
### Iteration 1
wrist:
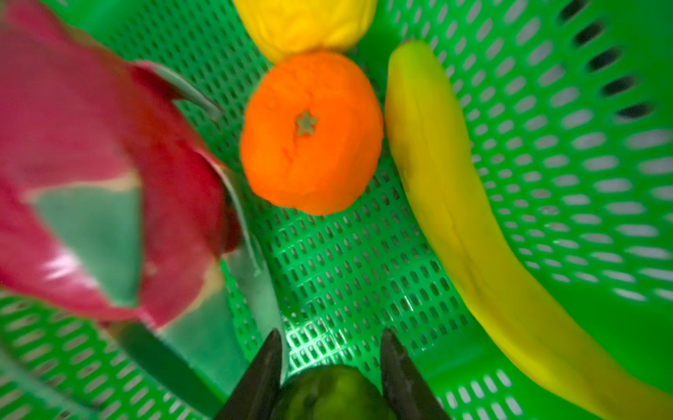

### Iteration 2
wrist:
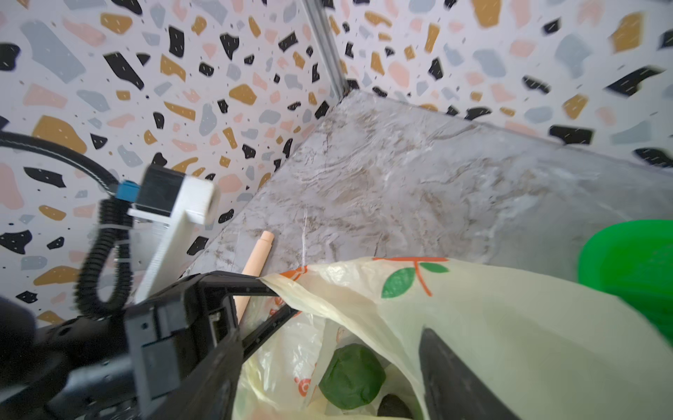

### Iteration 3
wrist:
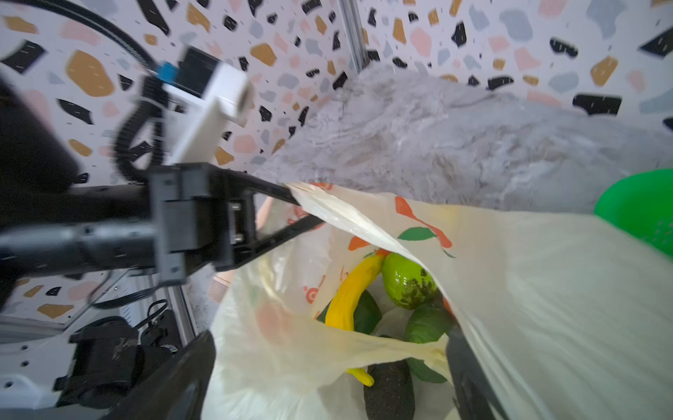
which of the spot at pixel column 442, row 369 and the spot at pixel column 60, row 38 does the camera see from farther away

spot at pixel column 60, row 38

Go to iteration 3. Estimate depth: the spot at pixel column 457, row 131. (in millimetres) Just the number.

449

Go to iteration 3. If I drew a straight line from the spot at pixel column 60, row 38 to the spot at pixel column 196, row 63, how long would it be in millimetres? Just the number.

428

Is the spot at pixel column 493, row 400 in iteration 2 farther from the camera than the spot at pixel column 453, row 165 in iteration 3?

no

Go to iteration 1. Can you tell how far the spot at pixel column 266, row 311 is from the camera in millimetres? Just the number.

141

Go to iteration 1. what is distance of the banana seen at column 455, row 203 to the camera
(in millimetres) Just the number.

112

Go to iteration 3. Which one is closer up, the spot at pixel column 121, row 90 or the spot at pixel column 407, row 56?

spot at pixel column 121, row 90

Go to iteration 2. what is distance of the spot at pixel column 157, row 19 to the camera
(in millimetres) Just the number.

404

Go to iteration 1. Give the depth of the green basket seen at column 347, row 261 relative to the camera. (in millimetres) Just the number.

152

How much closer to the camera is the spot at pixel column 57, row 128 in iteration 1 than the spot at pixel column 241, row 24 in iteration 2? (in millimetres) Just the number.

415

